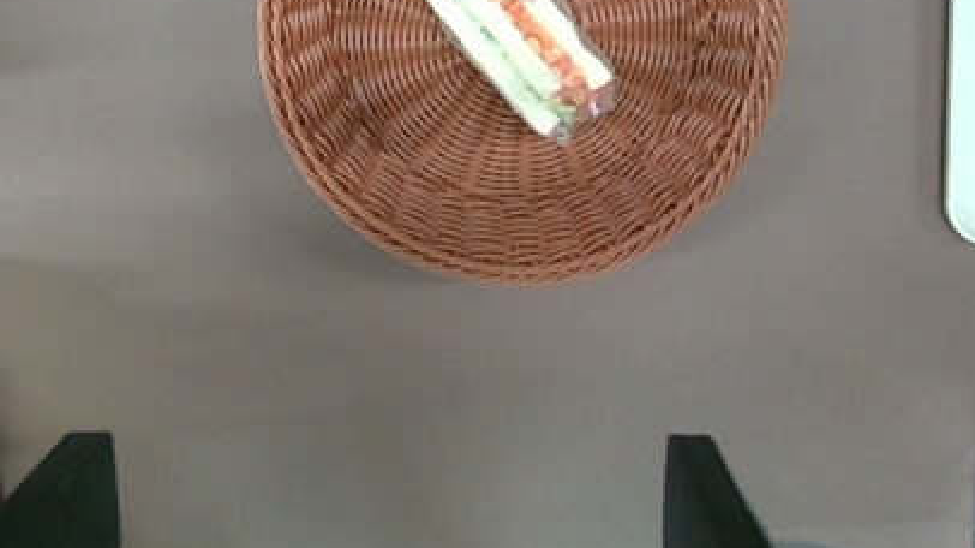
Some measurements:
**Question:** How far ahead of the fingertips, along the approach axis, is the round reddish-brown basket at pixel (342,138), in centimeters? Return JSON.
**Answer:** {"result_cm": 39.9}

**Question:** Quick one: fingertip distance to the sandwich at pixel (510,18), in centimeters? Return JSON.
**Answer:** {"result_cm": 33.6}

**Question:** side-to-side offset of the round reddish-brown basket at pixel (342,138) from fingertips
(in centimeters) Return JSON. Use signs: + is right.
**Answer:** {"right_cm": -6.1}

